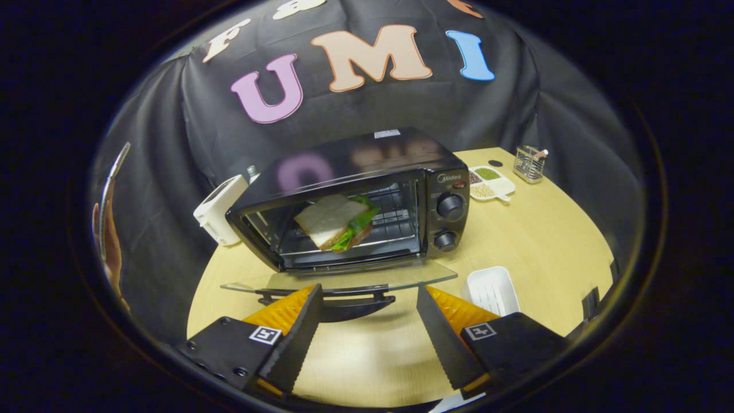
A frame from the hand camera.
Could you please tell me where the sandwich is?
The sandwich is inside the toaster oven.
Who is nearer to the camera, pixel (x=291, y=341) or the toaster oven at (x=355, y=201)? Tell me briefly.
Of pixel (x=291, y=341) and the toaster oven at (x=355, y=201), the lower depth value goes to pixel (x=291, y=341).
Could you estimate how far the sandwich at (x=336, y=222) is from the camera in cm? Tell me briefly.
The sandwich at (x=336, y=222) sits 28.9 cm from the camera.
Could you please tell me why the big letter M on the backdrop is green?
It's actually orange-tan, not green.
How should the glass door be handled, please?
Gently, by its handle.
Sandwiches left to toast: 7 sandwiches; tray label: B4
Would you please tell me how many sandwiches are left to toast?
There are 7 sandwiches left to toast.
